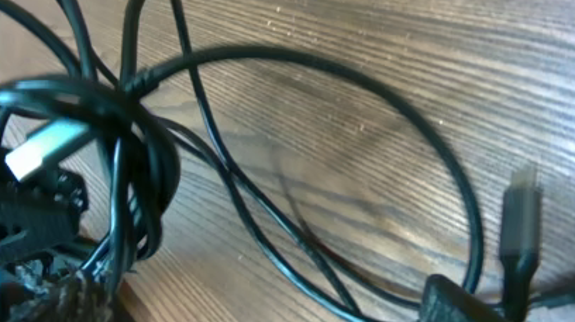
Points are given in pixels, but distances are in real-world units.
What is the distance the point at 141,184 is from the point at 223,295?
0.683ft

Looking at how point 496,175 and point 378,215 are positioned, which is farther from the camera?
point 378,215

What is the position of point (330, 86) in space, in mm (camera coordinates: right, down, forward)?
(24, -42, 255)

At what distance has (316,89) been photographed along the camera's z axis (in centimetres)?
26.2

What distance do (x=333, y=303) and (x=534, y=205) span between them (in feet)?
0.37

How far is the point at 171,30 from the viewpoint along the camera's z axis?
370 millimetres

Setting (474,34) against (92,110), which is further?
(474,34)

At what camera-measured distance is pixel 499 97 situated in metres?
0.19

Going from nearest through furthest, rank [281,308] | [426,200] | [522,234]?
[522,234] < [426,200] < [281,308]

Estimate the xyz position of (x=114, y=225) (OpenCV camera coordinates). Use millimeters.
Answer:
(-51, 19, 133)

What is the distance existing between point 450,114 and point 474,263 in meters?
0.07

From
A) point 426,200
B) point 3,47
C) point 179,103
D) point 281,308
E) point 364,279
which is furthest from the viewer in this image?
point 3,47

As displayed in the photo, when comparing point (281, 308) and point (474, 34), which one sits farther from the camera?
point (281, 308)

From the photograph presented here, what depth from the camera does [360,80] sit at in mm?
238

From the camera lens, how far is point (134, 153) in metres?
0.12

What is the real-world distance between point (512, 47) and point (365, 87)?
71 millimetres

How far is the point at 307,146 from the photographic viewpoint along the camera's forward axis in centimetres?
26.6

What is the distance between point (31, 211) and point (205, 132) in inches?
8.04

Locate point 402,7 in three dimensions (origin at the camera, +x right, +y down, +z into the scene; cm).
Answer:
(5.6, -7.6, 22.3)

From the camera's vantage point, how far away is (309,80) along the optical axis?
0.27m

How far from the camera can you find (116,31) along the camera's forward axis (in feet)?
1.44

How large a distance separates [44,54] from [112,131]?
56.3 cm

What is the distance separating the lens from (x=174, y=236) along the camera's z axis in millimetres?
364
